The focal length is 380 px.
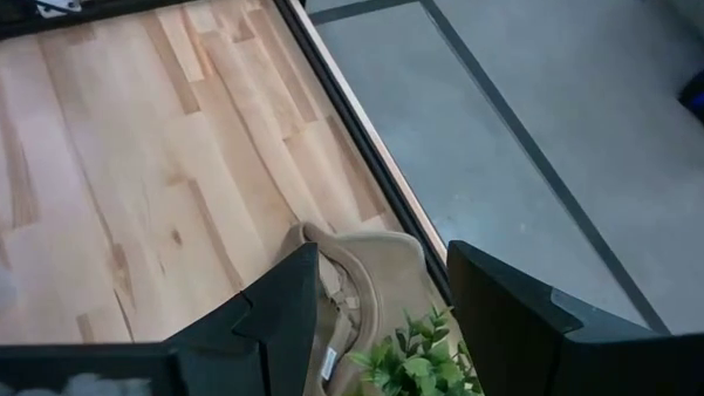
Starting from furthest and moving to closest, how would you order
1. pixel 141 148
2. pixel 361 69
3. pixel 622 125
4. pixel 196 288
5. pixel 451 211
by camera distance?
pixel 622 125 > pixel 361 69 > pixel 451 211 > pixel 141 148 > pixel 196 288

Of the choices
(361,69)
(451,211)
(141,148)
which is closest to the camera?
(141,148)

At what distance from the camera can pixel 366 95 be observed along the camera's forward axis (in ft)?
5.402

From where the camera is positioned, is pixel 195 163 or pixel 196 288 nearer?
pixel 196 288

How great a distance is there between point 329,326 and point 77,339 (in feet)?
0.913

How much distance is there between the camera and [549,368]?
0.215ft

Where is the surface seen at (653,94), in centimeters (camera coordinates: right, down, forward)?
(161.4, -55.5, 201.4)

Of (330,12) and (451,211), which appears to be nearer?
(451,211)

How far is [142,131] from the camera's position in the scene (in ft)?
1.706

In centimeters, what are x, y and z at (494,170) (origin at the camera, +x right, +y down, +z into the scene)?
(61.6, -11.9, 164.0)

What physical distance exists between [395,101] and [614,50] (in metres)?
1.393

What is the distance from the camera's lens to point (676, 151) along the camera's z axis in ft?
6.198

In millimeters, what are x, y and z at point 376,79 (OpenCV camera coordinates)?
(109, -528, 1694)

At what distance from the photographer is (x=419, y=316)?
48.0cm

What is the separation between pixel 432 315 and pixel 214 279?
264mm

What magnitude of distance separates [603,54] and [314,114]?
216.5cm

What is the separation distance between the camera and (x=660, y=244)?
1.662 metres

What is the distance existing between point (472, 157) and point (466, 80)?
0.423 metres

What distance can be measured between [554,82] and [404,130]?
35.79 inches

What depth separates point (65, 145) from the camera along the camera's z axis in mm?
492

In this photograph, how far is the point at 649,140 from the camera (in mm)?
1888

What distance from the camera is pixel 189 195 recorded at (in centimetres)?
50.1

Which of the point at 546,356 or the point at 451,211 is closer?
the point at 546,356
